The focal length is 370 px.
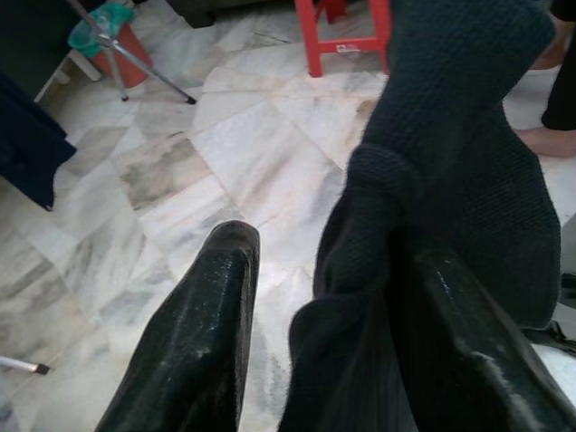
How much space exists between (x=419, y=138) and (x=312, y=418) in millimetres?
57

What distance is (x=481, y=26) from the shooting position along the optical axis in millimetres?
68

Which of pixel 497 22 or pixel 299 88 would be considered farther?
pixel 299 88

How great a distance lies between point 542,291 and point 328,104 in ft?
3.753

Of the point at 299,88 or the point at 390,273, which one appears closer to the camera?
the point at 390,273

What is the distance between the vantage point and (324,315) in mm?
69

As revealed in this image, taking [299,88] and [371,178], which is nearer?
[371,178]

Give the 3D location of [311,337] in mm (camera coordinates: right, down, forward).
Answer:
(4, 23, 70)

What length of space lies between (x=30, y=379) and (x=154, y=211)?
594 mm

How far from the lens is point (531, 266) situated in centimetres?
11.1

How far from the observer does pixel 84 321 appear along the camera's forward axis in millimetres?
1093

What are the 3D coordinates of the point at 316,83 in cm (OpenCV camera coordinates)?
(9.9, -45.5, 125.1)

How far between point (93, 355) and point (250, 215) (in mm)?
593

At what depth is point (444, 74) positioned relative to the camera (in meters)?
0.071

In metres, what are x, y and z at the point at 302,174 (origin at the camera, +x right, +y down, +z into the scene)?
(0.045, -0.126, 1.094)

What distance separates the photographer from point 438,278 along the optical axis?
6.4cm

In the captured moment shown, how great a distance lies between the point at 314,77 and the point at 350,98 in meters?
0.175

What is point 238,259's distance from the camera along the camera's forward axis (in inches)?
2.78

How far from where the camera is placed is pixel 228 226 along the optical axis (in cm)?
8.7

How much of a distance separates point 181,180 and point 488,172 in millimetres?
1213

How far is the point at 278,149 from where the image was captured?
1163 millimetres
